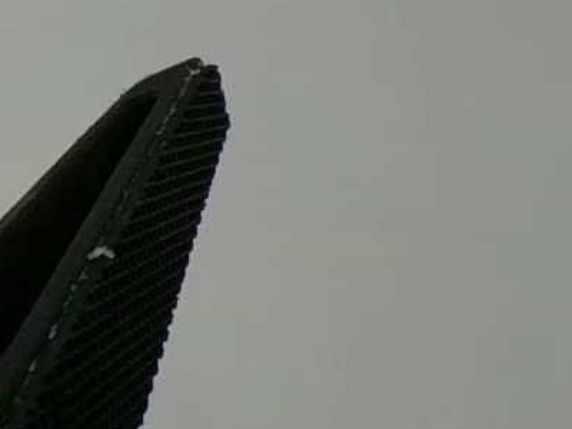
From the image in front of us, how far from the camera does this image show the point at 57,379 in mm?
88

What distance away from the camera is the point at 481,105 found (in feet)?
1.079

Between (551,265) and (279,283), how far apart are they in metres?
0.080

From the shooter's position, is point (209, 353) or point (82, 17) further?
point (82, 17)

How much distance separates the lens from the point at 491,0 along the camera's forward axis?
14.81 inches

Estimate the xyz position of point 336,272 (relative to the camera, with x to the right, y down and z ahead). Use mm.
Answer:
(16, 17, 279)

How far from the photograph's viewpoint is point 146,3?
1.279ft

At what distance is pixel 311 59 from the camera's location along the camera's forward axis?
356mm

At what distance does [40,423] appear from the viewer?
85 mm

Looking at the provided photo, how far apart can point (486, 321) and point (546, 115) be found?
9.6cm

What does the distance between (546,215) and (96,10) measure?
201 millimetres

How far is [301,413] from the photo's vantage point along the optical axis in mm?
248

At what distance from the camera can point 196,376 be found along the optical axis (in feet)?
0.851

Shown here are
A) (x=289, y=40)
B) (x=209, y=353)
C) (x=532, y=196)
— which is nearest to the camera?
(x=209, y=353)

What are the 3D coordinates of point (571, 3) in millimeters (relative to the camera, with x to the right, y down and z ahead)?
(118, -88, 371)

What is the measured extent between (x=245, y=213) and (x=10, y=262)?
0.660 feet

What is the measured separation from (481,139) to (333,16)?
93 millimetres

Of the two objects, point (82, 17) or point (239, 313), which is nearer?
point (239, 313)

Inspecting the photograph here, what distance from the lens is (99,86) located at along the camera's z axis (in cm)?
35.2

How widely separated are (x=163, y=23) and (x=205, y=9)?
0.018 meters

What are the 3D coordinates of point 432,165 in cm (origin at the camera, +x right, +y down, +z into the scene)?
(4.9, -1.6, 30.9)

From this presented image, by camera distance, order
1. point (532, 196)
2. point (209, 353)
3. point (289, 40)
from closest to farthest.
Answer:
point (209, 353) → point (532, 196) → point (289, 40)
